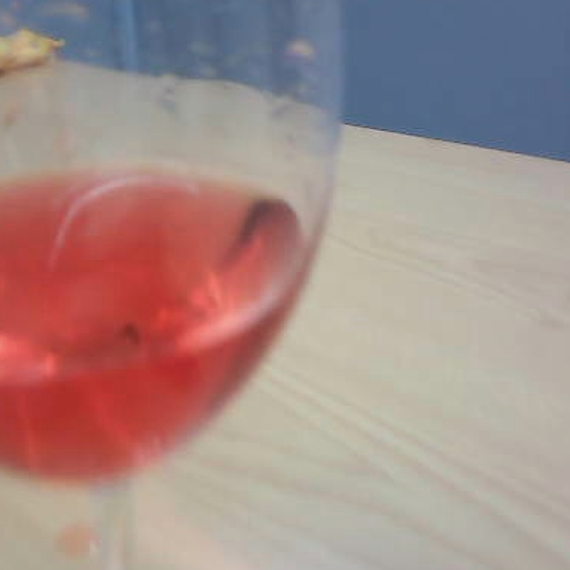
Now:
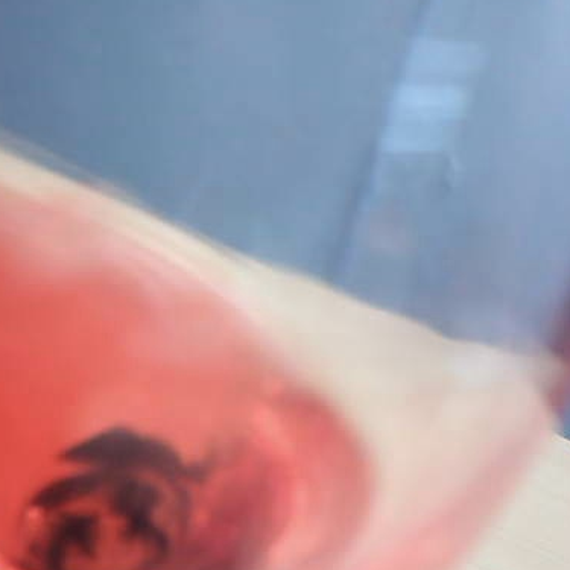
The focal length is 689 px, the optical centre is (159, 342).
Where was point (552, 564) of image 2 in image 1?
out of view
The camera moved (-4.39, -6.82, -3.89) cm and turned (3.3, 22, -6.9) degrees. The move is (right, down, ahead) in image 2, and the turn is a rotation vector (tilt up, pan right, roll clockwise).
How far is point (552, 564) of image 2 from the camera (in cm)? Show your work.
Match in image 1: out of view, so can't triangulate
Depth by eye ≈ 40.1 cm
